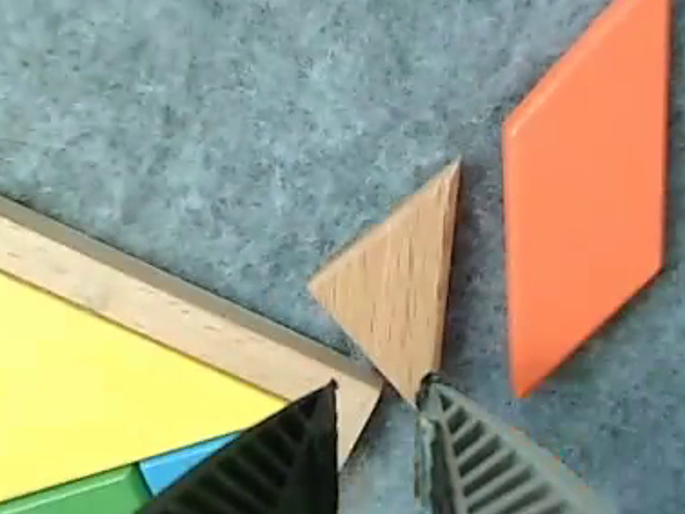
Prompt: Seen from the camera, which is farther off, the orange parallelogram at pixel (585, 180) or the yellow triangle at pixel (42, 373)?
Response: yellow triangle

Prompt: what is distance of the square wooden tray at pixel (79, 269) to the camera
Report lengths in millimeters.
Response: 144

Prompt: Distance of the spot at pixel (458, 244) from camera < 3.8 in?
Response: No

